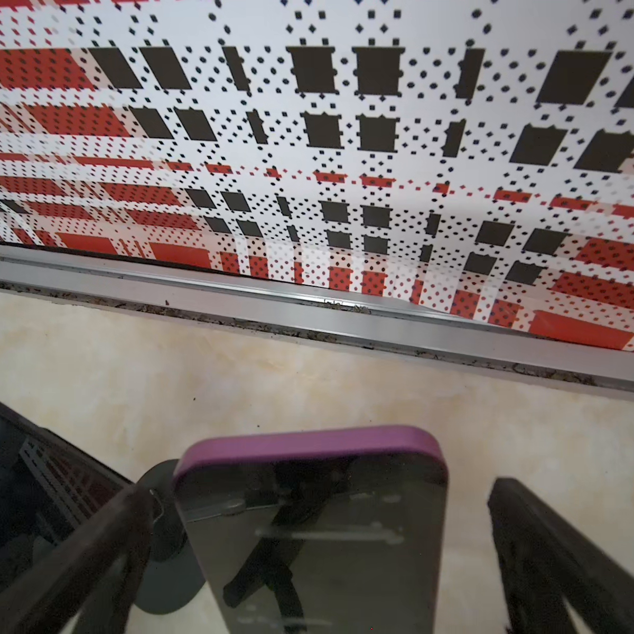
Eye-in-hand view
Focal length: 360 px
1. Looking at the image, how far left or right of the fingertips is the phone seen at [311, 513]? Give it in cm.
0.1 cm left, roughly.
